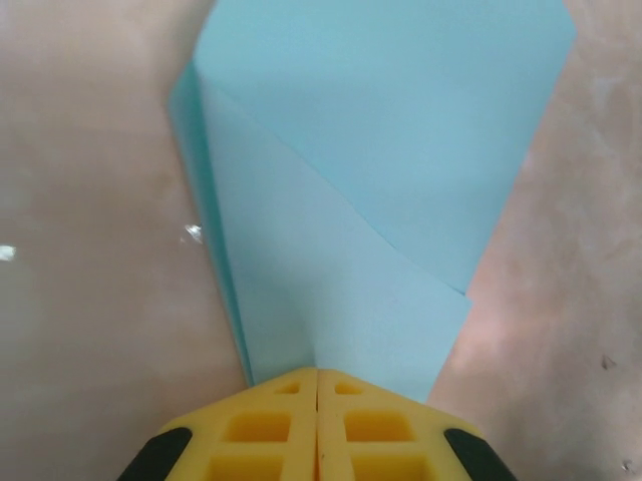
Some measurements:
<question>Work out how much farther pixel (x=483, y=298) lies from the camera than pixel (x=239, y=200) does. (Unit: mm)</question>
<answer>39 millimetres farther.</answer>
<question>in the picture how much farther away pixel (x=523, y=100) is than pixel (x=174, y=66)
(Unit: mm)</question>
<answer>Roughly 48 millimetres farther from the camera.</answer>
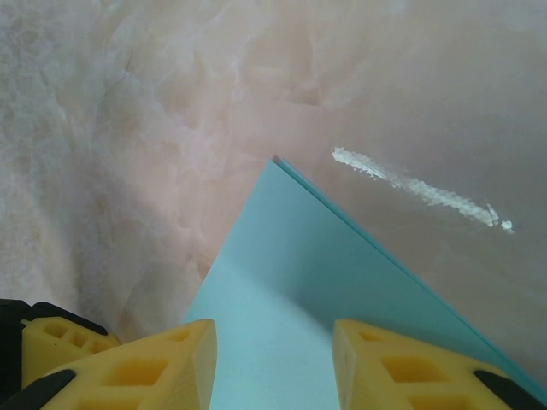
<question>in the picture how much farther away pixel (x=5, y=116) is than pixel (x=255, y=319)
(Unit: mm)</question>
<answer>Roughly 190 millimetres farther from the camera.</answer>
